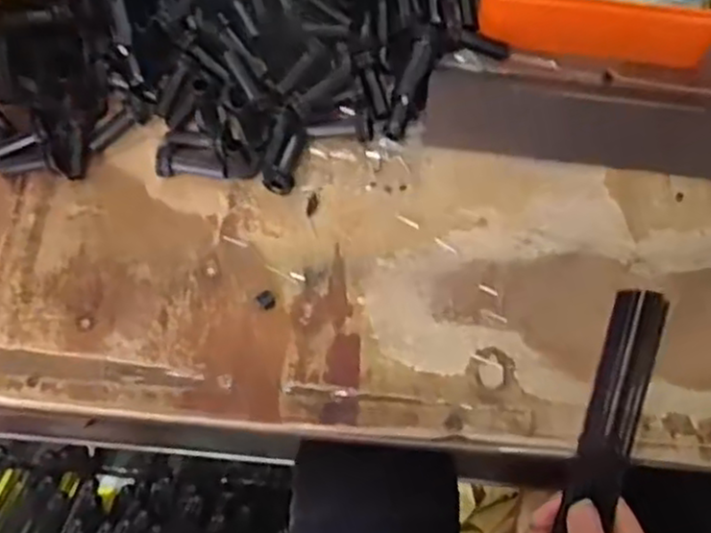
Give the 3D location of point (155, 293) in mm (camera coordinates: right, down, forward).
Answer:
(-111, 17, 426)

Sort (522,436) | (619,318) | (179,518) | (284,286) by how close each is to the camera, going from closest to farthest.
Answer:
(619,318)
(522,436)
(284,286)
(179,518)

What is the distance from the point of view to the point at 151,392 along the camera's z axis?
410 millimetres

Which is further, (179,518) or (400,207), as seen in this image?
(179,518)

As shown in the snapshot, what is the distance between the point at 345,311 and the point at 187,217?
107 mm

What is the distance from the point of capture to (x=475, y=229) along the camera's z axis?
16.67 inches

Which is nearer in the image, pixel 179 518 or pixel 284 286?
pixel 284 286

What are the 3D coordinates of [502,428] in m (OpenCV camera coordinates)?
(0.080, 0.089, 0.384)

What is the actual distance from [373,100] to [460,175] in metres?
0.07

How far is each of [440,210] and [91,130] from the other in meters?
0.21

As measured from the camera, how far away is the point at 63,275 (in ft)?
1.42

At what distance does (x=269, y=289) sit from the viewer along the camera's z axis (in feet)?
1.39

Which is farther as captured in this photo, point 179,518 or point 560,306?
point 179,518

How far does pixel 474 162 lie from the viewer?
435 millimetres

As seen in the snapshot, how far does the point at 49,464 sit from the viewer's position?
42.96 inches

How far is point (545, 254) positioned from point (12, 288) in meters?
0.30

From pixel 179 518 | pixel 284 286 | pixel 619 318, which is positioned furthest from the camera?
pixel 179 518

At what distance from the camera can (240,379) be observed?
1.333ft

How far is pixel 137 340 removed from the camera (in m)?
0.42

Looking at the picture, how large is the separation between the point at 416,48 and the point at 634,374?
0.746ft

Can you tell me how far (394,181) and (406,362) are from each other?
10.8 centimetres

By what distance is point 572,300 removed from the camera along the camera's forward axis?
1.325 feet

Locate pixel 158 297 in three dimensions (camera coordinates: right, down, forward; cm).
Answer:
(-10.9, 1.9, 42.6)
